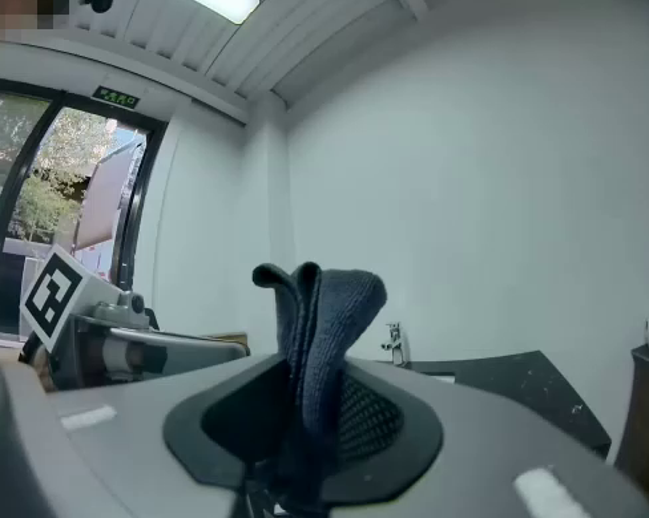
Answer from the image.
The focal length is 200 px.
pixel (x=252, y=338) camera distance: 100.9 cm
pixel (x=142, y=116) or pixel (x=466, y=146) farther away: pixel (x=142, y=116)
camera depth of pixel (x=310, y=189): 117.2 cm
pixel (x=407, y=181) depth value: 81.4 cm
more distant: pixel (x=234, y=144) or pixel (x=386, y=175): pixel (x=234, y=144)
dist pixel (x=407, y=181) to pixel (x=310, y=189): 57.6 cm
